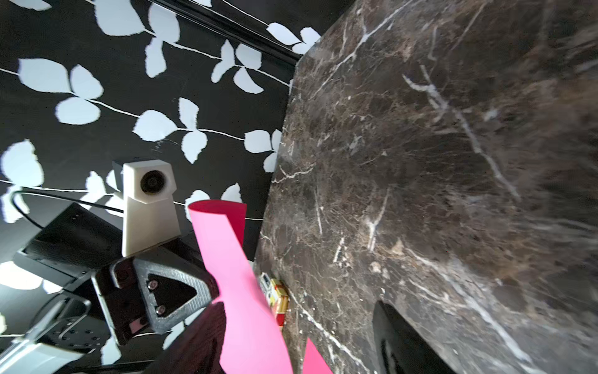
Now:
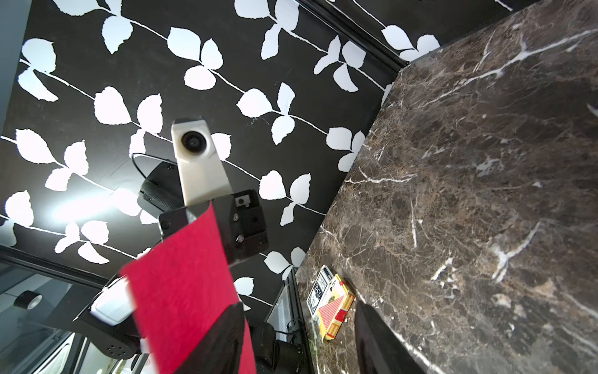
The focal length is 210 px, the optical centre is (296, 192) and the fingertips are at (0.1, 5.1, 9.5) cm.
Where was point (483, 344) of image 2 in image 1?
[368, 313]
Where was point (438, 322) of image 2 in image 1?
[341, 302]
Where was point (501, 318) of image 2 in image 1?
[376, 284]
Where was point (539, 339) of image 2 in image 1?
[398, 295]
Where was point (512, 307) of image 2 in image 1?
[381, 271]
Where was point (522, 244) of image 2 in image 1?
[381, 211]
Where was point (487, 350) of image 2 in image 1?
[371, 317]
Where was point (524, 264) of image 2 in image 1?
[384, 229]
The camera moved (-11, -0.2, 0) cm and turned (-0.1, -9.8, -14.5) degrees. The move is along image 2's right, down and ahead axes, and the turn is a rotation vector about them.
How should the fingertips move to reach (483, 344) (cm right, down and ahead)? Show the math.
In image 1: (368, 313)
Lens distortion: small
Without the rotation = (368, 313) rotated by (0.1, 9.8, 14.5) degrees = (375, 340)
Shift in x = 375 − 483 = -108 px
Pixels from centre = 375 − 296 = 79 px
Depth = (focal length × move right − pixels from centre × move ahead) ÷ shift = (210 × (-11) − 79 × 0) ÷ (-108) = (-2310 − 0) ÷ (-108) = -2310 ÷ (-108) = 21.4 cm
Right of the camera ≈ 19.2 cm
Down from the camera ≈ 14.5 cm
From the fingertips = (right, down, depth) − fingertips = (19.2, 14.5, 21.4) − (0.1, 5.1, 9.5) = (19.1, 9.4, 11.9) cm
Is that point where the fingertips would close? no
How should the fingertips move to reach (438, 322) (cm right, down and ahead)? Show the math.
In image 1: (341, 302)
Lens distortion: small
Without the rotation = (341, 302) rotated by (0.1, 9.8, 14.5) degrees = (349, 319)
Shift in x = 349 − 438 = -89 px
Pixels from centre = 349 − 296 = 53 px
Depth = (focal length × move right − pixels from centre × move ahead) ÷ shift = (210 × (-11) − 53 × 0) ÷ (-89) = (-2310 − 0) ÷ (-89) = -2310 ÷ (-89) = 26.0 cm
Right of the camera ≈ 17.7 cm
Down from the camera ≈ 15.1 cm
From the fingertips = (right, down, depth) − fingertips = (17.7, 15.1, 26.0) − (0.1, 5.1, 9.5) = (17.6, 10.0, 16.5) cm
Is that point where the fingertips would close? no
